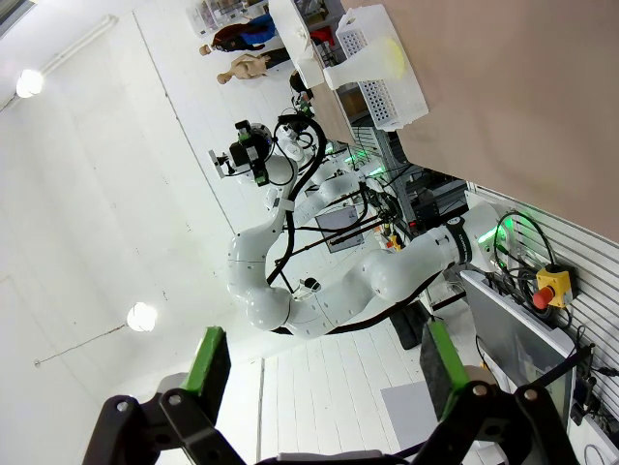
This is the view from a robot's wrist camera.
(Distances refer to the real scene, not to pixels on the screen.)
Q: how far between the point at (117, 383) and the point at (301, 265)
No need to be exact.
A: 3.1 m
Q: quick q: the point at (412, 234) farther from cam than the point at (117, 383)?
A: no
Q: what is distance of the point at (301, 265) to the camera
No need to be exact.
A: 4.5 m
Q: I want to know how far the point at (103, 114) is from the camera. No need to be exact.
A: 3.8 m
Q: is the camera less than 9 m away from the point at (141, 34)
A: yes
Q: Is the camera closer to the point at (435, 233) than to the point at (220, 285)?
A: yes
Q: How distant is the point at (412, 234) from the point at (435, 233)? No need to be exact.
A: 1.1 m
